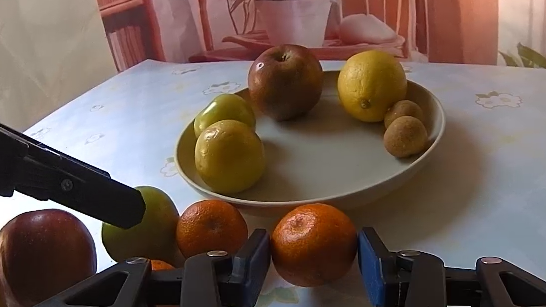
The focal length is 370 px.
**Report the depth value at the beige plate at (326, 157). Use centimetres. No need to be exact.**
26 cm

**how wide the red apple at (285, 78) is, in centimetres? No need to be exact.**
6 cm

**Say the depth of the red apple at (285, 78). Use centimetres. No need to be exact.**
29 cm

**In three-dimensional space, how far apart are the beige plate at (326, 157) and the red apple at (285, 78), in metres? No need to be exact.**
0.07 m

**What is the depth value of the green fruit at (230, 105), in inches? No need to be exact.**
11 in

